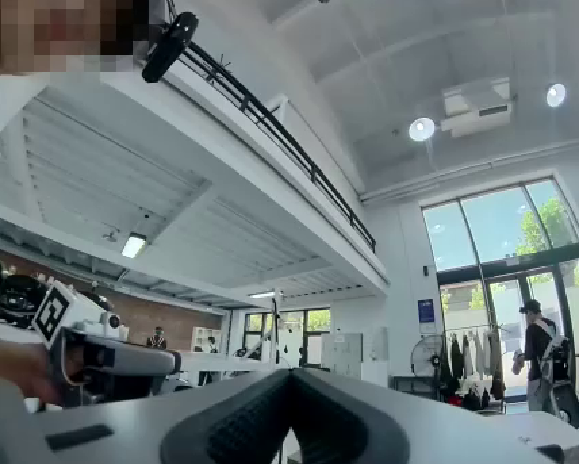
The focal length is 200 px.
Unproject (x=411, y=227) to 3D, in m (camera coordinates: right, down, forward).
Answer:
(2.873, -0.180, 4.415)

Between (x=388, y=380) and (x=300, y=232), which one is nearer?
(x=300, y=232)

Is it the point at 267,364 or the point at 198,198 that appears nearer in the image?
the point at 267,364

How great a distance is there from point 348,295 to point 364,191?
2728 millimetres

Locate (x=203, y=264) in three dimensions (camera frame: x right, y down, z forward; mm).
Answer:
(-1576, 557, 3553)

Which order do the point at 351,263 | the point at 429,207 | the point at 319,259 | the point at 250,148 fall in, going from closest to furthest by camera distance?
the point at 250,148, the point at 351,263, the point at 319,259, the point at 429,207

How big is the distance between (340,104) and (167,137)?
400.0 cm

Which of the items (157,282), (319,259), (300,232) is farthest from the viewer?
(319,259)

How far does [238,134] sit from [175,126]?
49.7 cm

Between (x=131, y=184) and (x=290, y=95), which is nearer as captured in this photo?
(x=131, y=184)

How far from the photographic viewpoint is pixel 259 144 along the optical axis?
5.324ft

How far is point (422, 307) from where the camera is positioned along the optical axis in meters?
3.433

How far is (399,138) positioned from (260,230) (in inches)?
167.13

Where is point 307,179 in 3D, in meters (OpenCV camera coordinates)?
(0.179, -0.530, 2.051)

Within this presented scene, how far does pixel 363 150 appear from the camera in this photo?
4987 millimetres

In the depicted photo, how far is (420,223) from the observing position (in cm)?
434.7

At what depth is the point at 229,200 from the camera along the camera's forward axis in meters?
2.179

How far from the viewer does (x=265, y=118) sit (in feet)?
8.512

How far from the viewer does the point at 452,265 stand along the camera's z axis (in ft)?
11.987

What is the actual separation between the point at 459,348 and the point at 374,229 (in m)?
3.284

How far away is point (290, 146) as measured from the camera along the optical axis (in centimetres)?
281.5

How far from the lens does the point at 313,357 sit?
4.563 m

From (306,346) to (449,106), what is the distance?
6.498 m
